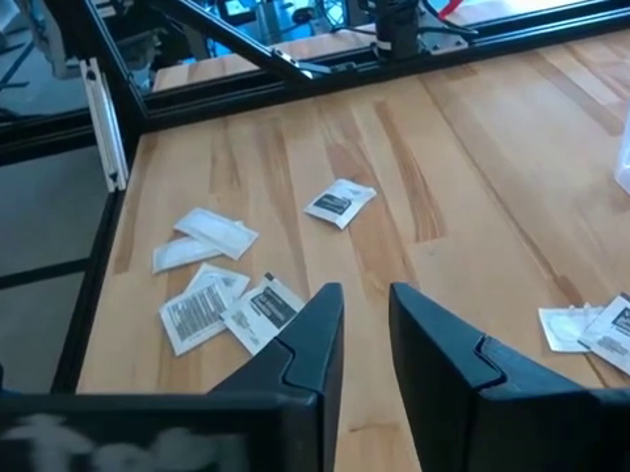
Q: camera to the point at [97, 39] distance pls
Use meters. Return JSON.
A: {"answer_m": 0.477}
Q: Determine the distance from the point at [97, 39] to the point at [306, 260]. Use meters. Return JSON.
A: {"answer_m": 0.347}
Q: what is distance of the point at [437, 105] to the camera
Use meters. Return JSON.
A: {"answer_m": 0.502}
